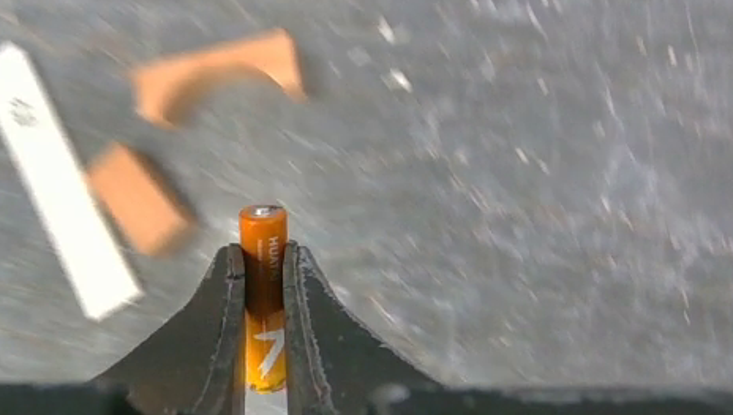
Query: From this vantage point, how far off is point (495, 182)?
A: 13 centimeters B: 9 centimeters C: 21 centimeters D: 32 centimeters
Result: D
Query: What distance separates point (719, 316) from point (357, 294)?
A: 15 centimeters B: 27 centimeters
Result: A
Query: Estimate the true distance between point (270, 333) and point (495, 182).
A: 20 centimeters B: 11 centimeters
Result: A
